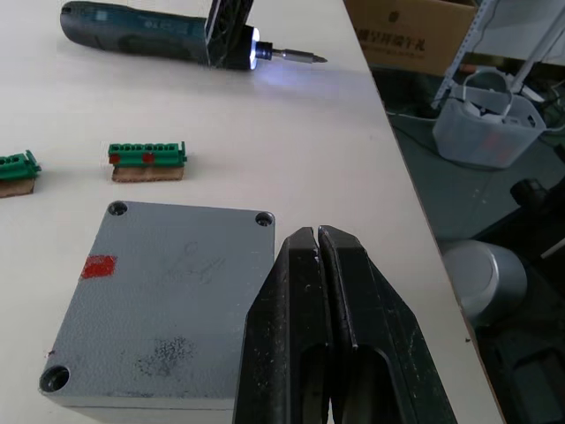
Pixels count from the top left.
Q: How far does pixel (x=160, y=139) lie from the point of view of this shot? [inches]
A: Close to 10.1 inches.
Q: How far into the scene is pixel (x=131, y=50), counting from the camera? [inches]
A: That's 12.1 inches.
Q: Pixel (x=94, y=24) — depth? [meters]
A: Around 0.291 meters.
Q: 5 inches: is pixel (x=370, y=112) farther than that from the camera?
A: yes
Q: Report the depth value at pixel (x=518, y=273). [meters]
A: Its depth is about 0.358 meters.
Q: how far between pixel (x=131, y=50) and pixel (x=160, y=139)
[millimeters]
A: Around 114 millimeters, point to point.
